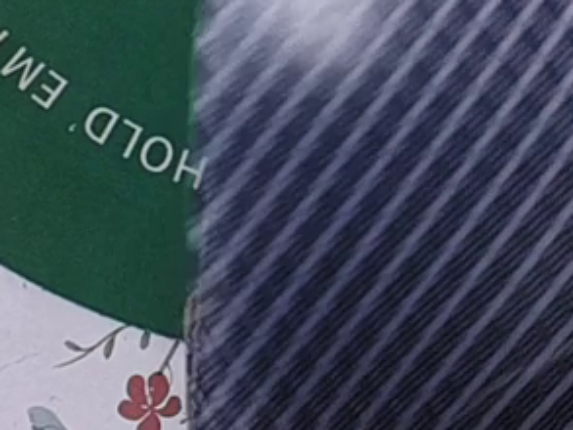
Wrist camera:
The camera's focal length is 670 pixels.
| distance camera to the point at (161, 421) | 0.182 metres |
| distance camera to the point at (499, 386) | 0.060 metres |
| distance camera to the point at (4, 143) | 0.176 metres |
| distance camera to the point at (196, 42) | 0.200 metres |
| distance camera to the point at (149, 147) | 0.191 metres |
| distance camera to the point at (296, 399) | 0.064 metres |
